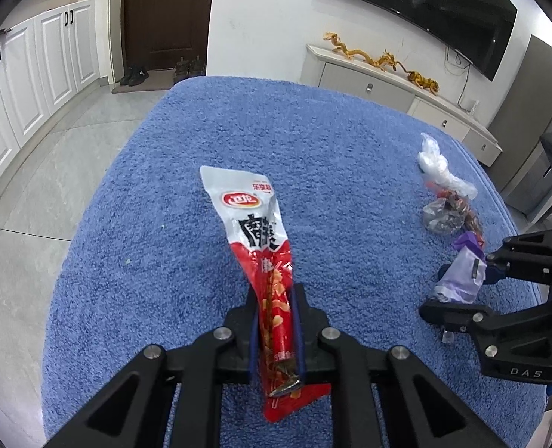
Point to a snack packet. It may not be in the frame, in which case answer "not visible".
(259, 247)
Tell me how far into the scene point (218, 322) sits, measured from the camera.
0.116 metres.
